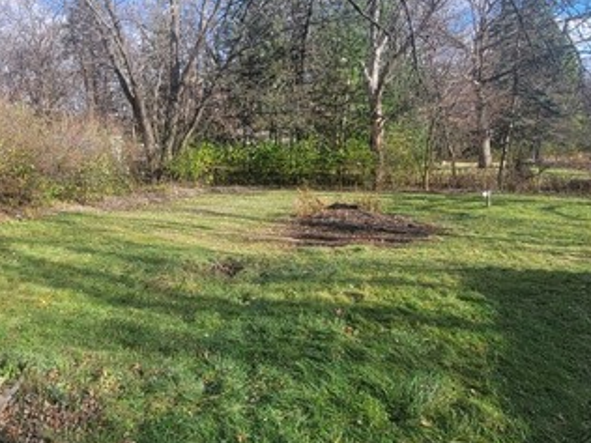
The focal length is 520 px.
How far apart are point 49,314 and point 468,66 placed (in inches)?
742

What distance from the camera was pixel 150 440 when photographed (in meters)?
2.67

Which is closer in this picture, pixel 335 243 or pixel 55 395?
pixel 55 395

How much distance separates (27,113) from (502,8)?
10697 mm

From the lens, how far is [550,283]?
6262 millimetres

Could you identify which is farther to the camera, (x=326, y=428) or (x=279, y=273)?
(x=279, y=273)

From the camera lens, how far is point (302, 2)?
7.62 ft

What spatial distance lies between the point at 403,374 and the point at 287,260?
339 centimetres

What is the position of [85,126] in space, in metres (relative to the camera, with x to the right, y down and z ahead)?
(-5.37, -2.43, 12.37)

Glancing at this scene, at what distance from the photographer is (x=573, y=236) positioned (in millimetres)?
9551

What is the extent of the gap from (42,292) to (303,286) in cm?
268

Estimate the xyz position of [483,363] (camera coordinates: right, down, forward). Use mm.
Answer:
(1239, 962, 3899)

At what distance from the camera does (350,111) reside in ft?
73.2

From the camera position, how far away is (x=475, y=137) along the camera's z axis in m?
22.0

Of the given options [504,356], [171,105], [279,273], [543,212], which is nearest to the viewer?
[504,356]

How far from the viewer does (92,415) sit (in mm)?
2824

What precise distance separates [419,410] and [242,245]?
518cm

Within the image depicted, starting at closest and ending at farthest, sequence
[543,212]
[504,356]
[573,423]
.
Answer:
[573,423], [504,356], [543,212]

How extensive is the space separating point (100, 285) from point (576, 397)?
13.8 feet

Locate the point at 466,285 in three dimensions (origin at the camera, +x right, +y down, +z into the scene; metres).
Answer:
(1.72, 0.65, 5.88)

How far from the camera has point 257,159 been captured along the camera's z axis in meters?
19.9

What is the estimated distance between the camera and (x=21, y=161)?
9945 mm

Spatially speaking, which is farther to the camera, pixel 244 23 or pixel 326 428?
pixel 326 428
